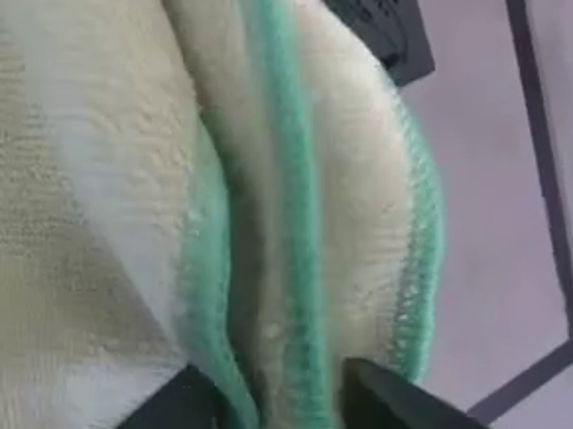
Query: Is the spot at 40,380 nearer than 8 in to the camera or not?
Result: Yes
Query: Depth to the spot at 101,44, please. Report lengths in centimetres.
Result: 11.1 cm
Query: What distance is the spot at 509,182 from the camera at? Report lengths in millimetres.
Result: 1619 mm
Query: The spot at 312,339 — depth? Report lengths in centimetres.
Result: 9.7 cm
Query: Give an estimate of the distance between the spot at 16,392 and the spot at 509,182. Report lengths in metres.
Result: 1.611 m
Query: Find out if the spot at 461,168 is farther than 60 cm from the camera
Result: Yes
